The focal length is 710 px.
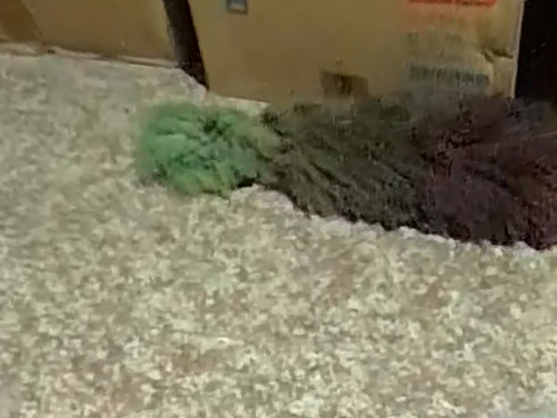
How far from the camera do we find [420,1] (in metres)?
0.584

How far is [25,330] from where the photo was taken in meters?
0.561

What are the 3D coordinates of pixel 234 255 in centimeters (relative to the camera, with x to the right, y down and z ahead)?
(-3.6, 3.8, 58.8)

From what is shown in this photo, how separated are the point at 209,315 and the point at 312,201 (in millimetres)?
132

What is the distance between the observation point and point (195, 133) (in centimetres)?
64.9

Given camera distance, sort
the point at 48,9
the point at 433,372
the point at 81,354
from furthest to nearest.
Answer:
the point at 48,9 → the point at 81,354 → the point at 433,372

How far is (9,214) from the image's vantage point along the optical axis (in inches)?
26.15

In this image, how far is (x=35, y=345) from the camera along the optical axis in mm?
550

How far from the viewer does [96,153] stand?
71.5 centimetres

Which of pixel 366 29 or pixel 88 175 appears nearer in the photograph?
pixel 366 29

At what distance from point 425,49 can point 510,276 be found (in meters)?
0.209

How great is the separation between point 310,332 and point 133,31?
45.7 centimetres

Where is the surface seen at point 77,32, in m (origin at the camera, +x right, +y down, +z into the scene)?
(-0.223, -0.197, 0.837)

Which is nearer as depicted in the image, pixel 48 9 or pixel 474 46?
pixel 474 46

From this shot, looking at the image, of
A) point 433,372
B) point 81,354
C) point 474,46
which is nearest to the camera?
point 433,372

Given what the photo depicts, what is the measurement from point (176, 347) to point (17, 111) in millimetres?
384

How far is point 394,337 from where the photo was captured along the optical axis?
0.506m

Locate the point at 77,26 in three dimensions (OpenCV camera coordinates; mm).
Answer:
(-221, -202, 828)

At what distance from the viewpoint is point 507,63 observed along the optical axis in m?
0.592

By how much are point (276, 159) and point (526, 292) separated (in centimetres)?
23.8

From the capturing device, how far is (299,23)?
652 millimetres

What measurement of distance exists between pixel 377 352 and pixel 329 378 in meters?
0.039

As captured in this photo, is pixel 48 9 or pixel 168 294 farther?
pixel 48 9
